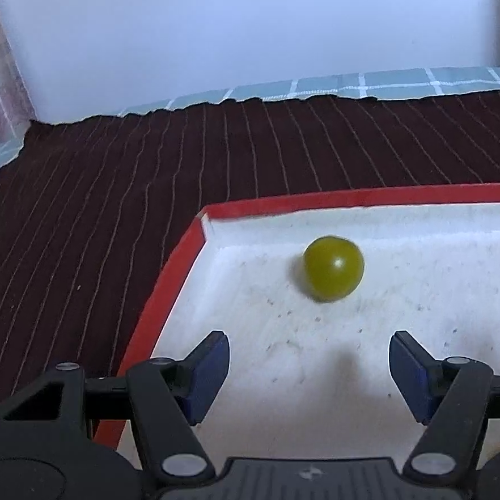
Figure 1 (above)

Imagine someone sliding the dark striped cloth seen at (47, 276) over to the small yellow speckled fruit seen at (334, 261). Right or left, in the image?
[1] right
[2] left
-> 1
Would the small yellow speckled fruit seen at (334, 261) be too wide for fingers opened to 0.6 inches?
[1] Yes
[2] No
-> 1
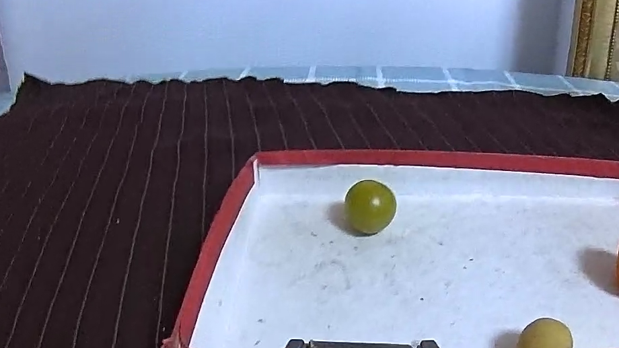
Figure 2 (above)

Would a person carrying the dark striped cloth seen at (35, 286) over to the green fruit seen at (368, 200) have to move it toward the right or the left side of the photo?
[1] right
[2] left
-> 1
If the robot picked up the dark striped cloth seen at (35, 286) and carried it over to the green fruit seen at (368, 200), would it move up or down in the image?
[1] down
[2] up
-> 2
